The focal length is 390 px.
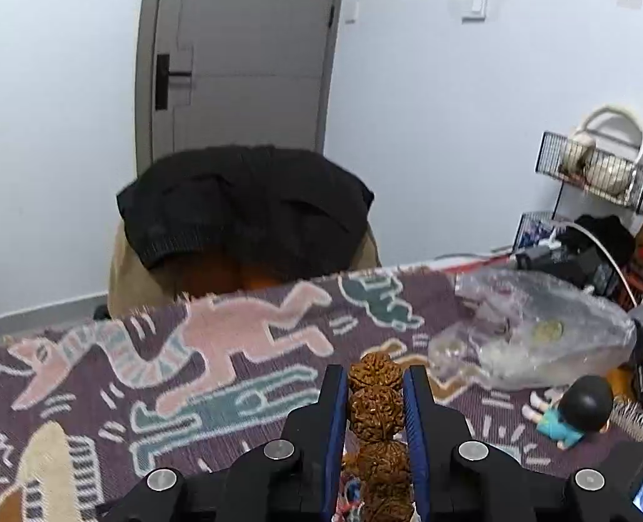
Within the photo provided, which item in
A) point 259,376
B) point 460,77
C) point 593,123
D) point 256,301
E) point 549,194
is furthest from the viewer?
point 460,77

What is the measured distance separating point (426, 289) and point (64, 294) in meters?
1.658

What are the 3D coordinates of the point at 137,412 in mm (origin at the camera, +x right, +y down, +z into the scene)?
(-205, 159, 362)

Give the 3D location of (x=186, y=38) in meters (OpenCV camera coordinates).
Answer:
(-0.570, -0.891, 1.302)

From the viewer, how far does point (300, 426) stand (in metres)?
0.089

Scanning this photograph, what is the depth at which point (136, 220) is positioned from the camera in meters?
0.604

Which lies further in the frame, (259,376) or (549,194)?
(549,194)

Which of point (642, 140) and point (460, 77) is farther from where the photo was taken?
point (460, 77)

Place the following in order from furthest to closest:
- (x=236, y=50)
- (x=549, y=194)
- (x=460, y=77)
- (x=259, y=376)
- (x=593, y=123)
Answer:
(x=236, y=50) > (x=460, y=77) > (x=549, y=194) > (x=593, y=123) > (x=259, y=376)

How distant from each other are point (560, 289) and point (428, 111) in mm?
903

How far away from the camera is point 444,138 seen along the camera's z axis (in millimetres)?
1135

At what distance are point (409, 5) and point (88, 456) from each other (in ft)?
4.874

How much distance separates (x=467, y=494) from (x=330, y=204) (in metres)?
0.665

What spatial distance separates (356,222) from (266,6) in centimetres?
124.8

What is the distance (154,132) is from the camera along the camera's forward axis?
4.701 ft

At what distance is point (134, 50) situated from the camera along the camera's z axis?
123.3 cm

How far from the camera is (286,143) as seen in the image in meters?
1.755

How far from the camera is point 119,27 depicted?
1.157 m

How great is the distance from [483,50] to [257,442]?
1102mm

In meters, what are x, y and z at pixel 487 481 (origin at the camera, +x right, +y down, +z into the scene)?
(0.031, 0.044, 0.062)

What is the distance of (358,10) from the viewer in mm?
1400

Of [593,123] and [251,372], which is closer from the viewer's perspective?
[251,372]

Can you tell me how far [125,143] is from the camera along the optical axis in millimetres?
1397
